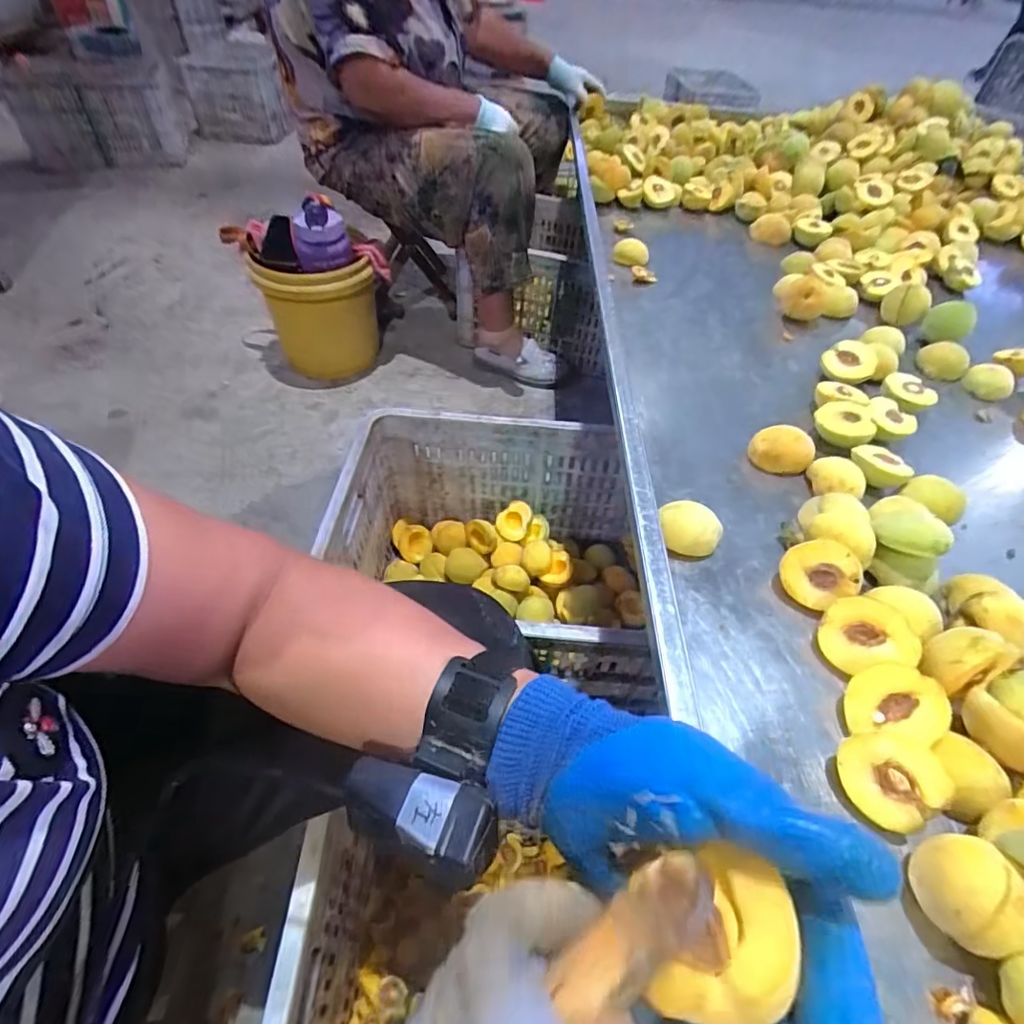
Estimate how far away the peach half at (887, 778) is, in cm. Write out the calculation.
Endpoints: (838, 784), (953, 784)
True span ≈ 7.6 cm
Span in the image = 953 - 838 = 115 px
Focal length ≈ 530 px
Depth = focal length × true span / span in the image = 530 × 7.6 / 115 = 35.0 cm
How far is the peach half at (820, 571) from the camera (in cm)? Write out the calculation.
Endpoints: (777, 575), (863, 575)
True span ≈ 7.2 cm
Span in the image = 863 - 777 = 86 px
Depth = focal length × true span / span in the image = 530 × 7.2 / 86 = 44.4 cm
